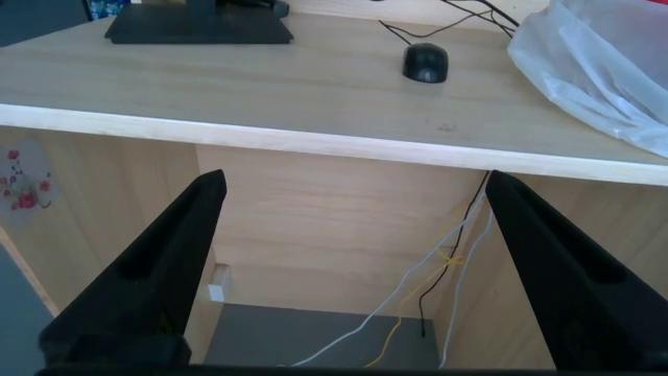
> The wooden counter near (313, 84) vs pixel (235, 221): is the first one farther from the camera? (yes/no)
No.
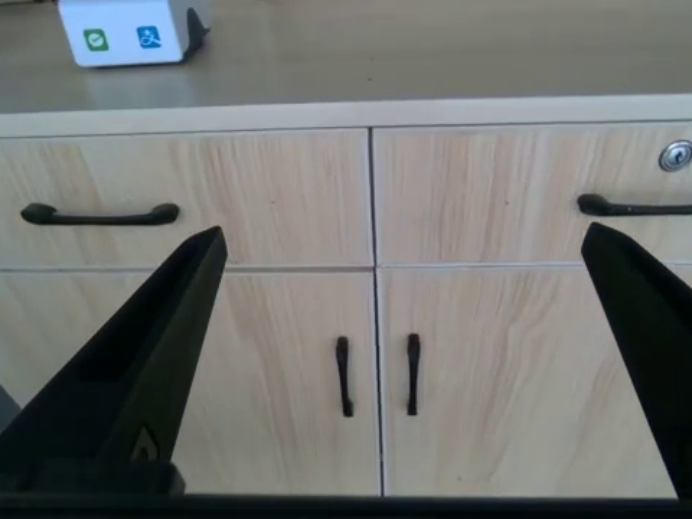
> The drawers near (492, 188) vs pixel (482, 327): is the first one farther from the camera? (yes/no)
No.
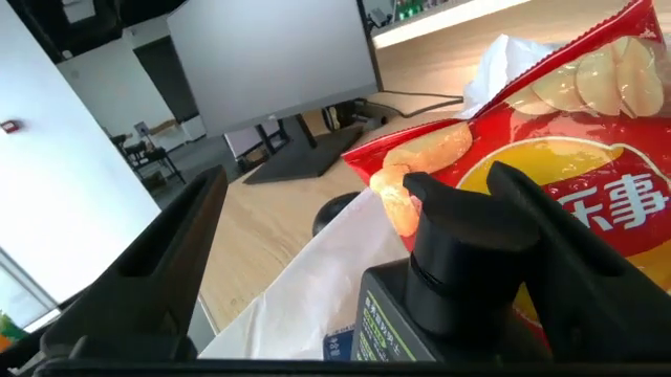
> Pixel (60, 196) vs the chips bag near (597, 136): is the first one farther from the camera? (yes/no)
Yes.
